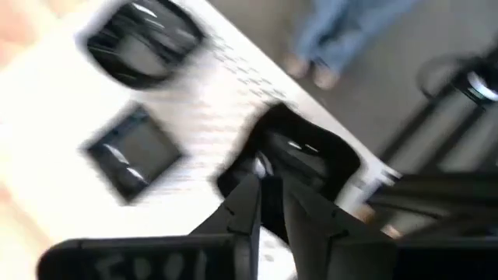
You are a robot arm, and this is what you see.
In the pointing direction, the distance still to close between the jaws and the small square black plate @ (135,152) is 10.2 cm.
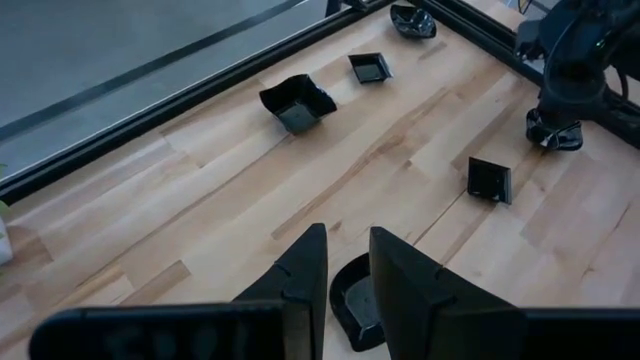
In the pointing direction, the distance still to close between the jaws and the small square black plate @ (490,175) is 33.7 cm.
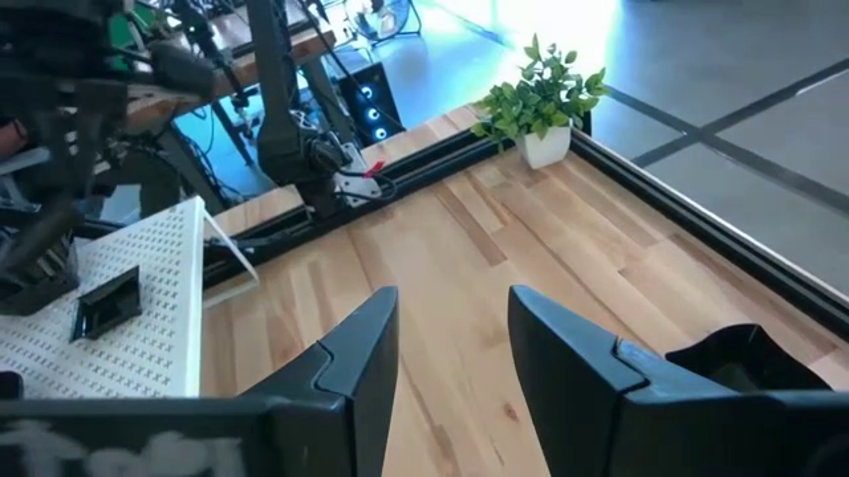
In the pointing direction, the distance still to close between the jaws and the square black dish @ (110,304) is 24.8 cm.
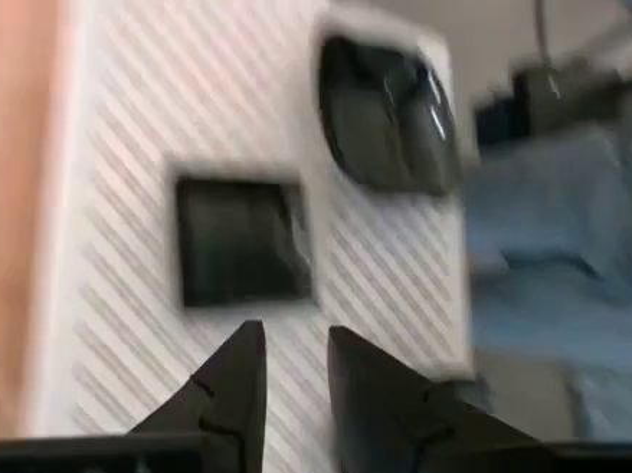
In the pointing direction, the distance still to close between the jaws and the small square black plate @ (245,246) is 10.7 cm.
